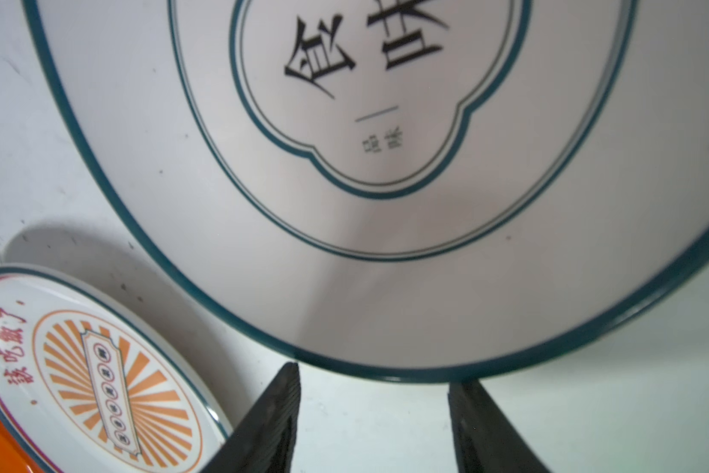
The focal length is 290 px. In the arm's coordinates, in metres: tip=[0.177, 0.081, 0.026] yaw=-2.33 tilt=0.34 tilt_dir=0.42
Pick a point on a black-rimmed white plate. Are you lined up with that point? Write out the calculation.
Black-rimmed white plate: at (425, 161)
Going straight down, the gripper lands at: (382, 345)
Error right in the picture ≈ 0.012 m
Error up in the picture ≈ 0.065 m
Picture right, in the arm's axes = (cos(yaw), sin(yaw)) = (cos(-2.33), sin(-2.33)) = (-0.688, -0.725)
Picture up, in the arm's axes = (-sin(yaw), cos(yaw)) = (0.725, -0.688)
Move = error right · picture right + error up · picture up = 0.012 · (-0.688, -0.725) + 0.065 · (0.725, -0.688) = (0.039, -0.053) m
Target = tip + move = (0.177, 0.081) + (0.039, -0.053) = (0.216, 0.028) m
Distance to move = √(0.039² + (-0.053)²) = 0.066 m
Lined up (within 0.02 m)? 0.066 ≥ 0.02, so no
